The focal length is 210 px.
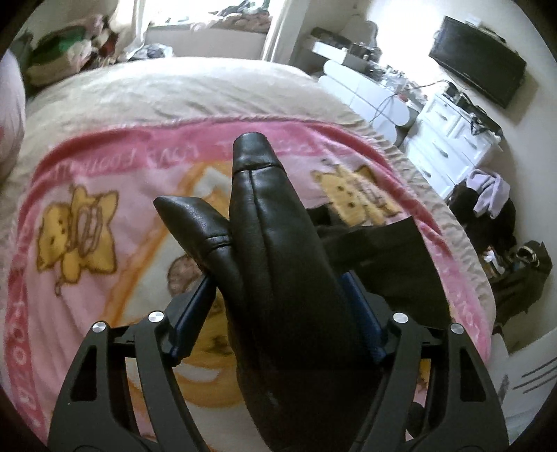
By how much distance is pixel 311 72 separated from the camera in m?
2.236

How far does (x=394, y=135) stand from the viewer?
4.251 feet

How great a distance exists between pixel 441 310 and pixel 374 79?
2096 mm

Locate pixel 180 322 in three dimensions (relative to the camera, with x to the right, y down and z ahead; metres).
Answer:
(-0.040, 0.041, 0.073)

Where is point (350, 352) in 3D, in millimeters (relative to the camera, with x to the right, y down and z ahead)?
(33, 60, 81)

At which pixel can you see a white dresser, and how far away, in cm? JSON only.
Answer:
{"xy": [449, 146], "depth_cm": 97.4}

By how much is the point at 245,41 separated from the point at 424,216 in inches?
101.10

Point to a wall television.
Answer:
(480, 69)

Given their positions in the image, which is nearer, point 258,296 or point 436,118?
point 258,296

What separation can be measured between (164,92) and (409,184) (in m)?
0.891

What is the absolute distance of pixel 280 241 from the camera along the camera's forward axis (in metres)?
0.112

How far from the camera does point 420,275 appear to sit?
0.961 feet

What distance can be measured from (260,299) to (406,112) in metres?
1.597

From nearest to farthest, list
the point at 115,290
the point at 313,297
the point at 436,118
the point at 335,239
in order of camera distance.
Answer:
the point at 313,297, the point at 115,290, the point at 335,239, the point at 436,118

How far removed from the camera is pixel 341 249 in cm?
30.8

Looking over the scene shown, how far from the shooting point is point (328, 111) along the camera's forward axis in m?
0.770

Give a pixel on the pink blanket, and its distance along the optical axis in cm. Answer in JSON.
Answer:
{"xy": [97, 278], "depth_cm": 20.9}

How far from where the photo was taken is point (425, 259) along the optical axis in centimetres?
30.9

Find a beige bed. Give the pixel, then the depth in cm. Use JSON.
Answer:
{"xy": [174, 87], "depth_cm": 63.1}

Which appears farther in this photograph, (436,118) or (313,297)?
(436,118)

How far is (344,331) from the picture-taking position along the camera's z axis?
3.42 inches

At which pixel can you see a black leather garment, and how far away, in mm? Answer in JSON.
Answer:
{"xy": [278, 250], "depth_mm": 108}
